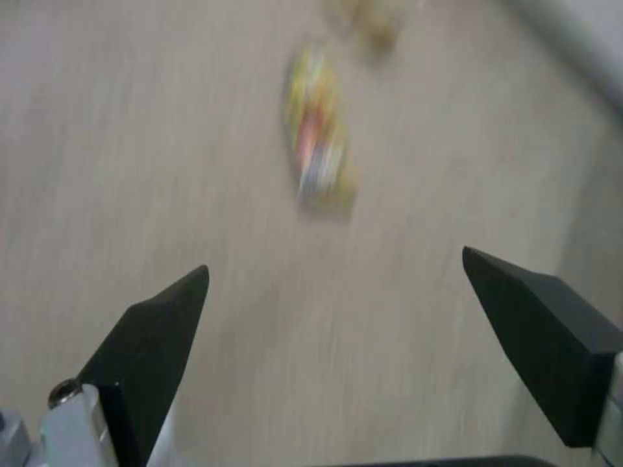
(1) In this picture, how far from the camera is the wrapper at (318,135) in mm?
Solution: 391 mm
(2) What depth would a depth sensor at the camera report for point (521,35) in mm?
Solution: 891 mm
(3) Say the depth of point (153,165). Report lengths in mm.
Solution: 315 mm
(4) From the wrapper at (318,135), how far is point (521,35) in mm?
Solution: 837 mm
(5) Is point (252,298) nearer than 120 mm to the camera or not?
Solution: no
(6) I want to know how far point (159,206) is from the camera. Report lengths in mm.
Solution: 300 mm
